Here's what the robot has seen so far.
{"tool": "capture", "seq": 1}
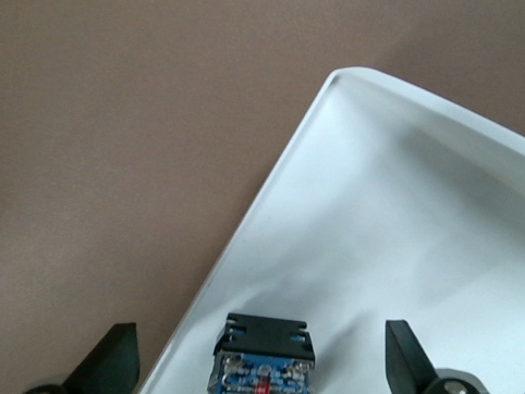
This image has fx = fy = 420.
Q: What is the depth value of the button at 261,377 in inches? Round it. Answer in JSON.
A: {"answer_in": 6}
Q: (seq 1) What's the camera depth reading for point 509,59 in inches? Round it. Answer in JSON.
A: {"answer_in": 9}
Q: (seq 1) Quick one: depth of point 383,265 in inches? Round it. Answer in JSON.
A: {"answer_in": 7}
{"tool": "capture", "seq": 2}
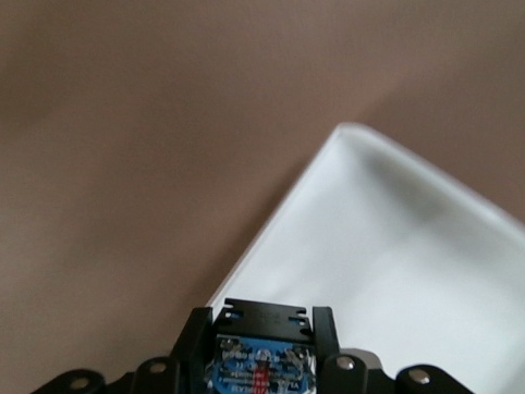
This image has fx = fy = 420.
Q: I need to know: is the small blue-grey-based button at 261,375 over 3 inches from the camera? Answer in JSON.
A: {"answer": true}
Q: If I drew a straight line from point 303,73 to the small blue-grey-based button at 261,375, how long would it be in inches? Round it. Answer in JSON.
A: {"answer_in": 8}
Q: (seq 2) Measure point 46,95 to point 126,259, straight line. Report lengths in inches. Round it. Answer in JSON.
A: {"answer_in": 5}
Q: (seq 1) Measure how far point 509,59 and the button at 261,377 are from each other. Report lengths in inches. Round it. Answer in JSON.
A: {"answer_in": 8}
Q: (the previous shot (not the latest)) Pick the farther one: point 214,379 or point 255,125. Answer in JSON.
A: {"answer": "point 255,125"}
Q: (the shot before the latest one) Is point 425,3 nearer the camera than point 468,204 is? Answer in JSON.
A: {"answer": false}
